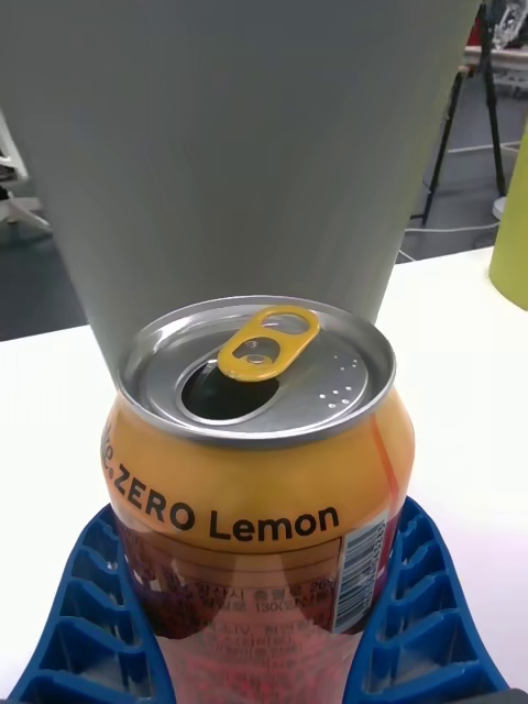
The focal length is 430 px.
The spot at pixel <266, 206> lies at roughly 0.141 metres from the camera.
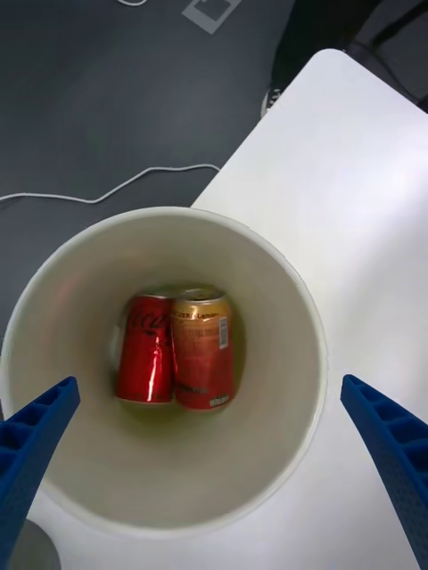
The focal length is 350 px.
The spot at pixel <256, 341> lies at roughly 0.356 metres from the camera.
